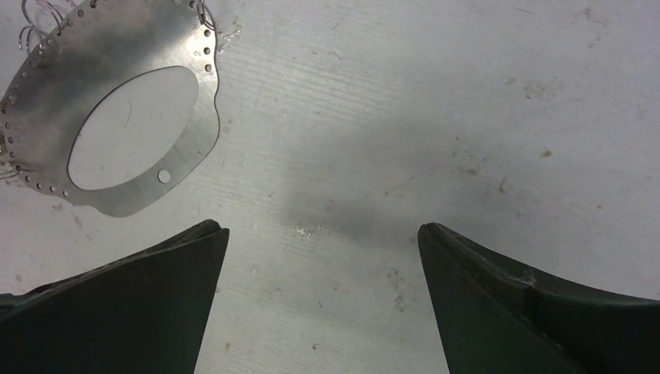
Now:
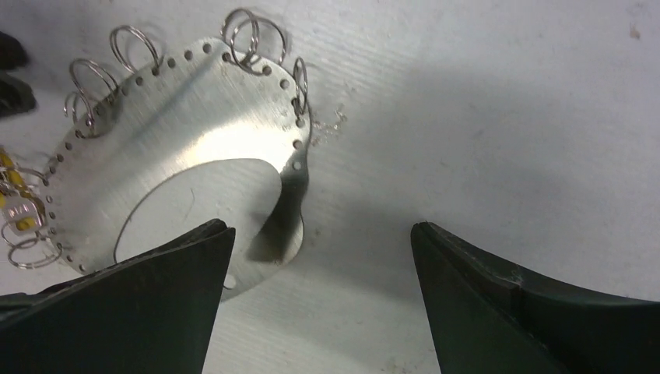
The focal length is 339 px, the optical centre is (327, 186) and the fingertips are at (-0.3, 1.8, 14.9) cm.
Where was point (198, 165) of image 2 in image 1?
[131, 79]
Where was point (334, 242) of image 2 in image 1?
[243, 128]
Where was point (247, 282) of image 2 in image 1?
[178, 174]
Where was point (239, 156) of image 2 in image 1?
[163, 67]
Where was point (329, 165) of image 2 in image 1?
[233, 64]
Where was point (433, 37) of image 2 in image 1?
out of view
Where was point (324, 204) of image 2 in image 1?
[232, 97]
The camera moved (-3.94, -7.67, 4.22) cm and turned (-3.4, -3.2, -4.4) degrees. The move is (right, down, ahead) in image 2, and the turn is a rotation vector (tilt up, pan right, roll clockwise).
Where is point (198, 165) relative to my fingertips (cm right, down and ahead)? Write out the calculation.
Same point in image 1: (131, 79)
Lens distortion: small
Without the rotation = (131, 79) rotated by (3.4, 3.2, 4.4) degrees = (161, 46)
Disparity in y = 46 − 165 = -119 px
Pixels from centre = 46 − 186 = -140 px
Depth = (focal length × move down − pixels from centre × move ahead) / disparity = (339 × (-7.67) − (-140) × 4.22) / (-119) = (-2600.13 − (-590.8)) / (-119) = -2009.33 / (-119) = 16.9 cm
Right of the camera = (x − centre x) × depth / focal length = (198 − 327) × 16.9 / 339 = -6.4 cm
Down from the camera = (y − centre y) × depth / focal length = (165 − 186) × 16.9 / 339 = -1.0 cm
Offset = (right, down, depth) − fingertips = (-6.4, -1.0, 16.9) − (-0.3, 1.8, 14.9) = (-6.1, -2.8, 2.0) cm
Is that point where the fingertips would close? no
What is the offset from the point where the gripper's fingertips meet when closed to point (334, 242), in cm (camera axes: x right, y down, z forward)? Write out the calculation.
Same point in image 1: (243, 128)
Lens distortion: small
Without the rotation = (243, 128) rotated by (3.4, 3.2, 4.4) degrees = (267, 102)
Disparity in y = 102 − 242 = -140 px
Pixels from centre = 102 − 186 = -84 px
Depth = (focal length × move down − pixels from centre × move ahead) / disparity = (339 × (-7.67) − (-84) × 4.22) / (-140) = (-2600.13 − (-354.48)) / (-140) = -2245.65 / (-140) = 16.0 cm
Right of the camera = (x − centre x) × depth / focal length = (334 − 327) × 16.0 / 339 = 0.3 cm
Down from the camera = (y − centre y) × depth / focal length = (242 − 186) × 16.0 / 339 = 2.6 cm
Offset = (right, down, depth) − fingertips = (0.3, 2.6, 16.0) − (-0.3, 1.8, 14.9) = (0.6, 0.8, 1.1) cm
Is that point where the fingertips would close? maybe
